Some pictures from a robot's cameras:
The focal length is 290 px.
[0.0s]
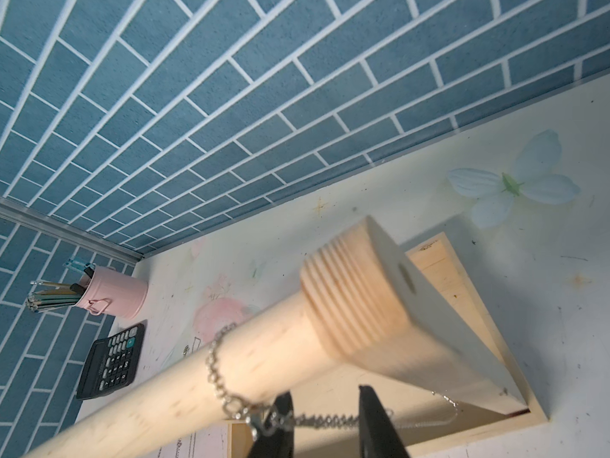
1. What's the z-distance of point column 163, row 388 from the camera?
7.5cm.
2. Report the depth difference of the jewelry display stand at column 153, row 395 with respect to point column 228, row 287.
-44.0cm.
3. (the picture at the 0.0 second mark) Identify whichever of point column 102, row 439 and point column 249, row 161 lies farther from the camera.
Point column 249, row 161.
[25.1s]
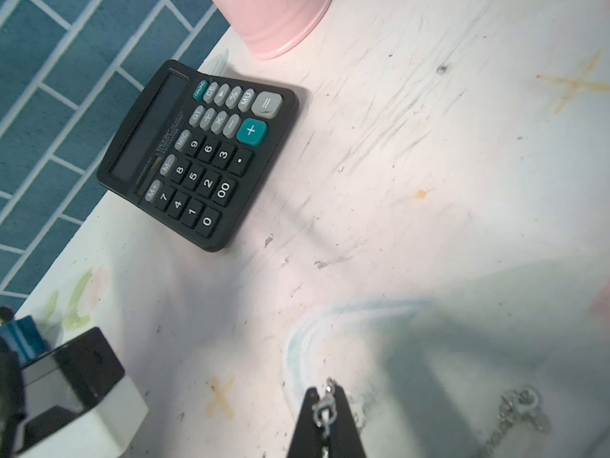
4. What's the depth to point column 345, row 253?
14.6cm.
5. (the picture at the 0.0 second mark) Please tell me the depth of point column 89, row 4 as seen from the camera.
31.1cm.
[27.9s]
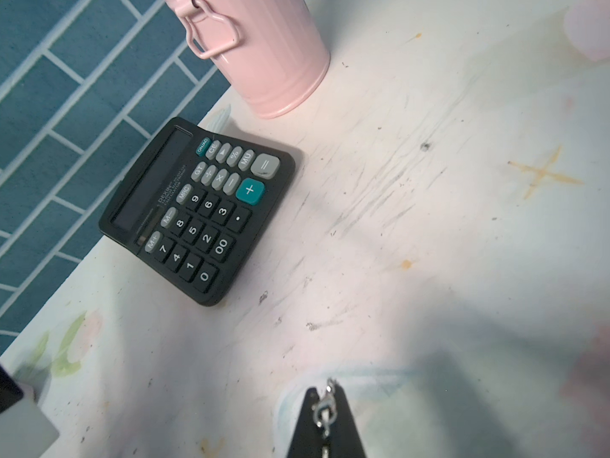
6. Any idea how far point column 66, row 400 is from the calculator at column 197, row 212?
18.3cm.
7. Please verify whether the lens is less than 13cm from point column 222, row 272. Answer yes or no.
No.
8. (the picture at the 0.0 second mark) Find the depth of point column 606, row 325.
20.1cm.
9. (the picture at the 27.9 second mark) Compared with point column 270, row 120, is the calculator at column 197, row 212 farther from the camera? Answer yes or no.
No.
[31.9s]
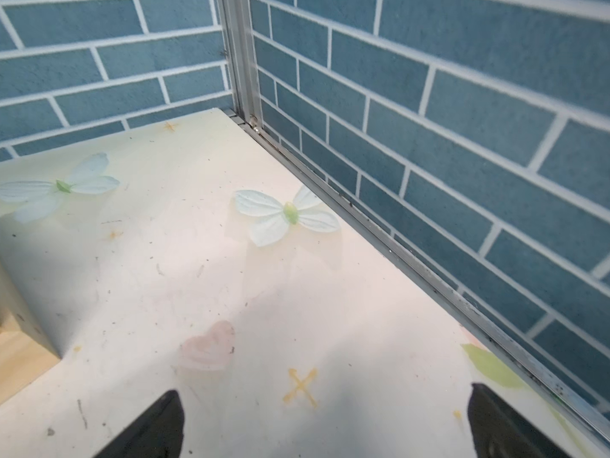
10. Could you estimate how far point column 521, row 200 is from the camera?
20.3cm.
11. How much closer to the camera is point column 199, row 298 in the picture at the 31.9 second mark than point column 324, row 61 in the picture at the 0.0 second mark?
10.1cm.
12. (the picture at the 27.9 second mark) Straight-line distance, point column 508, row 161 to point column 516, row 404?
10.7cm.
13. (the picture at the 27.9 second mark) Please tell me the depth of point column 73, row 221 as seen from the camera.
38.1cm.
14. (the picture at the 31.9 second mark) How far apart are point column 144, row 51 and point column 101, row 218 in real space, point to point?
21.4cm.
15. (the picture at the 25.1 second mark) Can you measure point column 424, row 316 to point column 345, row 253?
4.7cm.
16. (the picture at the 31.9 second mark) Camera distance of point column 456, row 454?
15.8cm.
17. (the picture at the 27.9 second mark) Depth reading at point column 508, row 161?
14.6cm.
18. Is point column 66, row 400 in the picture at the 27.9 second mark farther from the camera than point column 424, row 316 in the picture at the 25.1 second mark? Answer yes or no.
Yes.
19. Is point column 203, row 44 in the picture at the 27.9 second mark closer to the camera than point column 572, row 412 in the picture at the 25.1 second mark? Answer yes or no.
No.
